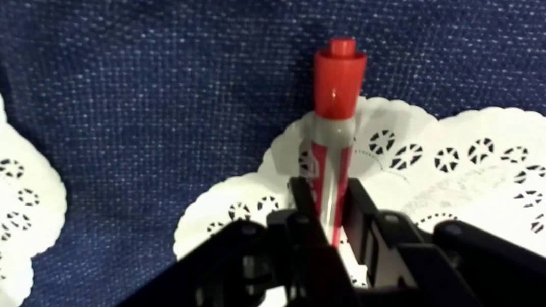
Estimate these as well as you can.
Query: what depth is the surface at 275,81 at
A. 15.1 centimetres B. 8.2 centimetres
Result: A. 15.1 centimetres
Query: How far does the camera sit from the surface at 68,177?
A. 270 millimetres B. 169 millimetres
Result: B. 169 millimetres
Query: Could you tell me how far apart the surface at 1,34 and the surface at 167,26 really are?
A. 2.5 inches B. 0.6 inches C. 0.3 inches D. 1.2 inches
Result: A. 2.5 inches
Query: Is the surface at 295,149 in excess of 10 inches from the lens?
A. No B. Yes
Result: A. No
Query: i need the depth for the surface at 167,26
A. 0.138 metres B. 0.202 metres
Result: A. 0.138 metres
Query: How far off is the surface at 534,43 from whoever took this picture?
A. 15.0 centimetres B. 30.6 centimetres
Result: A. 15.0 centimetres
